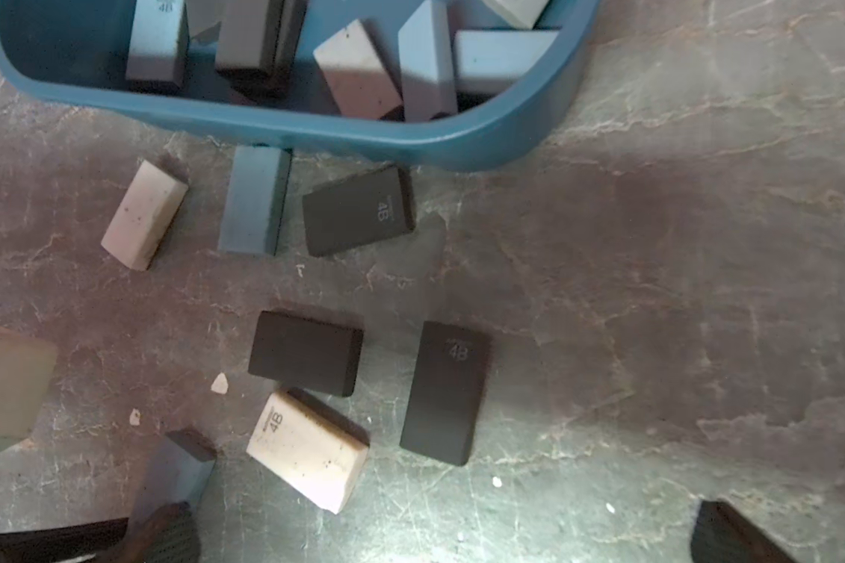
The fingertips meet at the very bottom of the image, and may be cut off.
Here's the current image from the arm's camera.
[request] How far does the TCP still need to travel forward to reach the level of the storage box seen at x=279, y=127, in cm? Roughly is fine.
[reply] The storage box seen at x=279, y=127 is 9 cm ahead.
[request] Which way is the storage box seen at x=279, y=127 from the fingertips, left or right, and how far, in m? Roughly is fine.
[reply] Should be 0.05 m to the left.
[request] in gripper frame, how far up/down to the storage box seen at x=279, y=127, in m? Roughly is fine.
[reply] Move the gripper 0.05 m up.
